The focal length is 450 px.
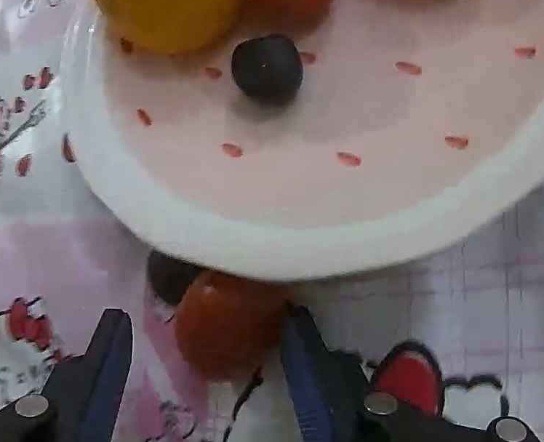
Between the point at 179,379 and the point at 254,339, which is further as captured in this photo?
the point at 179,379

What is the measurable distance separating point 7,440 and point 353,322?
0.311 ft

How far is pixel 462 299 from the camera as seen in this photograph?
0.11 meters

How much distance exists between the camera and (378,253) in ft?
0.33

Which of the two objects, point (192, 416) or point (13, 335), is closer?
point (192, 416)

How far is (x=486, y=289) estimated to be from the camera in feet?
0.36

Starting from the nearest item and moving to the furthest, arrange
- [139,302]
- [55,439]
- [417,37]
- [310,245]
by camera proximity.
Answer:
1. [55,439]
2. [310,245]
3. [417,37]
4. [139,302]

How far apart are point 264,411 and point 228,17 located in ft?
0.43

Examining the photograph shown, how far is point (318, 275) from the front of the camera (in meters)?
0.10

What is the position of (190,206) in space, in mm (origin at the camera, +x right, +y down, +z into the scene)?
(-24, -4, 132)

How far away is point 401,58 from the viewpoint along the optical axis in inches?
5.29

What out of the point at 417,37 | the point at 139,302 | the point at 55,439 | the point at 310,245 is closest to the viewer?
the point at 55,439

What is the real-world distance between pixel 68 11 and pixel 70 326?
149 mm

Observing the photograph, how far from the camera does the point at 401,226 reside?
4.05 inches

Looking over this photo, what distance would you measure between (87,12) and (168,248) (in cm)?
11.8

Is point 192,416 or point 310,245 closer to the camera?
point 310,245

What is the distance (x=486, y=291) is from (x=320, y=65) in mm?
89

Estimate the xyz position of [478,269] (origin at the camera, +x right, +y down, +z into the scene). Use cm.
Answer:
(5.6, 1.3, 11.2)

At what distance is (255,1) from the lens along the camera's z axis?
0.14 meters

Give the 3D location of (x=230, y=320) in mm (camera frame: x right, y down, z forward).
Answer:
(-11, 28, 122)

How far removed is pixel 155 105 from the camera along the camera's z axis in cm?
16.1

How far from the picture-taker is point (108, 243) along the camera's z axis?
164 mm

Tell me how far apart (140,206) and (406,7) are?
11.0 centimetres
